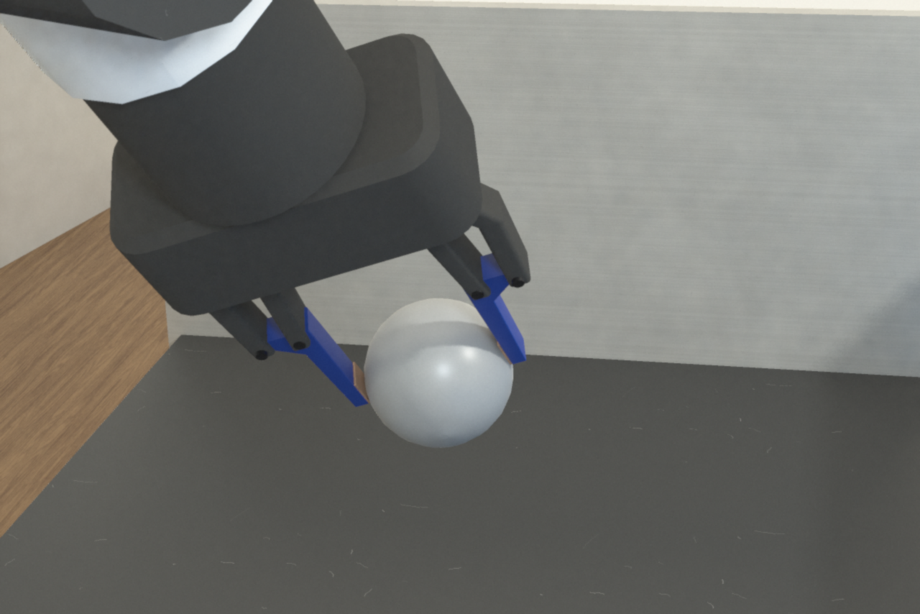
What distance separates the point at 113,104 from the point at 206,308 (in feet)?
0.344

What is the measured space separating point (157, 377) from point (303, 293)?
0.142 m

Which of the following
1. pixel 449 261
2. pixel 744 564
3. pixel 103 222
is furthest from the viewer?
pixel 103 222

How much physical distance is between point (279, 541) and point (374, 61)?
2.195 ft

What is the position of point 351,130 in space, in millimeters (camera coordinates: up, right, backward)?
(53, -32, -526)

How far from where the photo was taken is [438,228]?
54.8 centimetres

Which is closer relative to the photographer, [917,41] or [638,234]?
[917,41]

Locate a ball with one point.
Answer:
(437,373)

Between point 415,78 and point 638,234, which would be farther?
point 638,234

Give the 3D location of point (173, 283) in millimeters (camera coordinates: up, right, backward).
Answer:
(7, -91, -560)

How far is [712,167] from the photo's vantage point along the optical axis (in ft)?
4.480

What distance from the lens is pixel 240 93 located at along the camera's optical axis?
48.6 cm

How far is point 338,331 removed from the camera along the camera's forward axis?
4.855 ft

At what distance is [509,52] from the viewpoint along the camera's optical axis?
1363mm

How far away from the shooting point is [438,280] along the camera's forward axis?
4.741ft

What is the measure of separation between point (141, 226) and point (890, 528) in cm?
75.1

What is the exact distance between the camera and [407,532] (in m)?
1.177

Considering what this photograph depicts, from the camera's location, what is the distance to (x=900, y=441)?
4.227ft
